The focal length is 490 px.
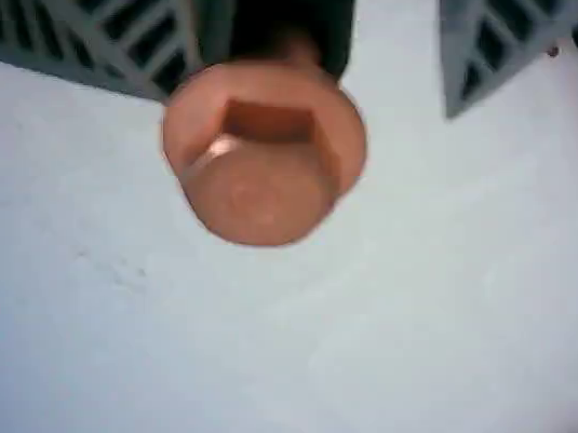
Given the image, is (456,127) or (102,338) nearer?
(102,338)

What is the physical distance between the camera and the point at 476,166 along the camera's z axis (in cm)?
35.9

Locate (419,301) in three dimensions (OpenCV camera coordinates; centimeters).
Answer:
(7.9, 5.2, 30.0)

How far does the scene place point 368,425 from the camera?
0.267 meters

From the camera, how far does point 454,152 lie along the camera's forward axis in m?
0.361

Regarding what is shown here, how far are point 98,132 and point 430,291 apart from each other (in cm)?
23.1

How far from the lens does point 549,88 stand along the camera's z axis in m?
0.377

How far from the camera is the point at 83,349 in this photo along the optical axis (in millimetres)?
252

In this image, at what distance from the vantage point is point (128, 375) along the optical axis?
25.0 centimetres

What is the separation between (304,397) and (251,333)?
0.145 feet

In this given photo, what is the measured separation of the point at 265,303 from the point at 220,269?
3.3 cm

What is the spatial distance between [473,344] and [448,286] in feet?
0.120

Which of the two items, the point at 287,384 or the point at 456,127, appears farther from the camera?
the point at 456,127

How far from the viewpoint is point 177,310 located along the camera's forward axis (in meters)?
0.271

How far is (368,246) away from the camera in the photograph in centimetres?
31.2

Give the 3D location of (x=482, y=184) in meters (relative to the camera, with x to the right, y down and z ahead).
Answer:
(0.138, -0.023, 0.354)
